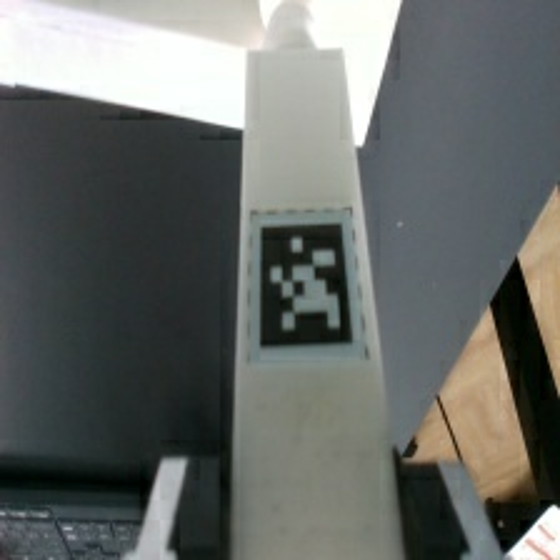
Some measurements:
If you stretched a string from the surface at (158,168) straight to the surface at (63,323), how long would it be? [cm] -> Estimated: 13.2 centimeters.
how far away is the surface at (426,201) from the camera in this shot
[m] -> Close to 0.276 meters.
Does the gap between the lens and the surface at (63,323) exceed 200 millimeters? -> yes
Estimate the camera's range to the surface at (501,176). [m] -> It's about 0.268 meters away.
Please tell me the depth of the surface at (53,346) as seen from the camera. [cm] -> Roughly 33.2 centimeters.
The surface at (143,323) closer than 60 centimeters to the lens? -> yes
